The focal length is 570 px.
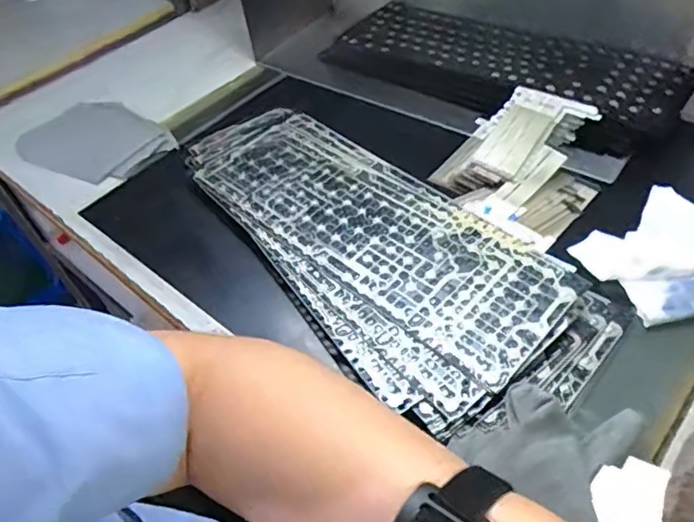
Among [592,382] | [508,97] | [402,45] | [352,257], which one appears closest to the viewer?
[592,382]

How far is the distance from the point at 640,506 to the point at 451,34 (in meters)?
0.536

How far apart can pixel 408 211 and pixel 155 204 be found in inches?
10.18

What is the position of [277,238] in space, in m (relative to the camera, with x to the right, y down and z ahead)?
(-0.062, -0.020, 0.505)

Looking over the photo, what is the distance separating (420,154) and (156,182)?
0.371 metres

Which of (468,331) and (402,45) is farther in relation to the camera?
(402,45)

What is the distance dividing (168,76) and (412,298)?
559 mm

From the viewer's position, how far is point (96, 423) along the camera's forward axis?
9.72 inches

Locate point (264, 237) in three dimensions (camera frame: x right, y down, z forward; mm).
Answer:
(-75, -21, 513)

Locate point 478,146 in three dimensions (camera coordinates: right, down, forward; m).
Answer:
(0.129, -0.112, 0.556)

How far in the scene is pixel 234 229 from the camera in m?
0.535

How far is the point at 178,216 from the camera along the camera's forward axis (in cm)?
55.9

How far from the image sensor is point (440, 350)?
0.416m

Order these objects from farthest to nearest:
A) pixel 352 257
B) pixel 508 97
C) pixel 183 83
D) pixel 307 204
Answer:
1. pixel 183 83
2. pixel 508 97
3. pixel 307 204
4. pixel 352 257

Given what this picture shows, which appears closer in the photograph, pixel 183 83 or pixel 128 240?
pixel 128 240

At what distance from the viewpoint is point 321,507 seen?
10.80 inches

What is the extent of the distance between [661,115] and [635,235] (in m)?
0.156

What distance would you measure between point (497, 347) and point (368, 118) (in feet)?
1.346

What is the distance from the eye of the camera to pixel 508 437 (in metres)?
0.351

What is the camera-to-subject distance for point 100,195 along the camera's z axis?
61.4 cm

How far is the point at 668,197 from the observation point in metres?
0.505

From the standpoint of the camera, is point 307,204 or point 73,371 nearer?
point 73,371

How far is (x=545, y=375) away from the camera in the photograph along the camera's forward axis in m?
0.409
